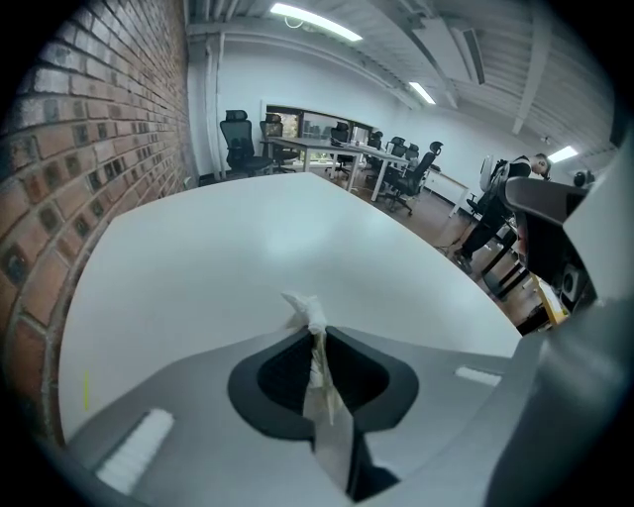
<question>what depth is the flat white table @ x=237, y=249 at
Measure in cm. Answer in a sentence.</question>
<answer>Relative to the camera, the flat white table @ x=237, y=249 sits at a depth of 17.2 cm.</answer>
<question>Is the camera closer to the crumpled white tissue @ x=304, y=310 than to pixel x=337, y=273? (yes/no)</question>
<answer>Yes.</answer>
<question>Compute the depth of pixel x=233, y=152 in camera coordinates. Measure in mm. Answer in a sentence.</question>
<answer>The distance between the lens and pixel x=233, y=152 is 1635 mm.</answer>
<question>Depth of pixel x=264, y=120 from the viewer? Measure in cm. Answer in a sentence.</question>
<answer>Along the camera's viewing axis, pixel x=264, y=120 is 221.1 cm out.</answer>
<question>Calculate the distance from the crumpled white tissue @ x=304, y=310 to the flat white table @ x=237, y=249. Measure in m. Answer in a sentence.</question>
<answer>The distance separating the crumpled white tissue @ x=304, y=310 and the flat white table @ x=237, y=249 is roughly 0.114 m.</answer>
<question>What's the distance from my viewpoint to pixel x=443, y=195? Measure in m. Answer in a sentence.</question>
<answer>From the lens, pixel x=443, y=195 is about 3.349 m away.</answer>
